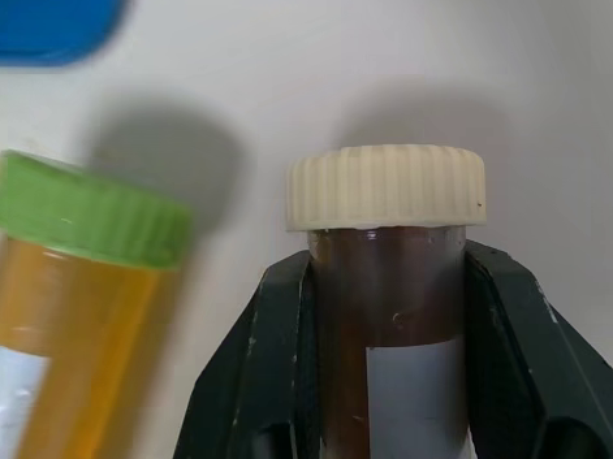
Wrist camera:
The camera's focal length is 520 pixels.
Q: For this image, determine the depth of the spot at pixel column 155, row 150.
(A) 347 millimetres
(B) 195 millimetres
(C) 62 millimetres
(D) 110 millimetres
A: D
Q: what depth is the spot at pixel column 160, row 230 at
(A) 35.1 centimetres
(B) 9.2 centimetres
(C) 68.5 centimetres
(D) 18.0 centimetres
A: B
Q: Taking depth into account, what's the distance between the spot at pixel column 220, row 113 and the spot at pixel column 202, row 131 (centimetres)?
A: 0.5 centimetres.
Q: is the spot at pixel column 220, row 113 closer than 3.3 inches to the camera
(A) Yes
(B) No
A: B
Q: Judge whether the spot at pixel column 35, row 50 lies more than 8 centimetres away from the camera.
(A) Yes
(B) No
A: A
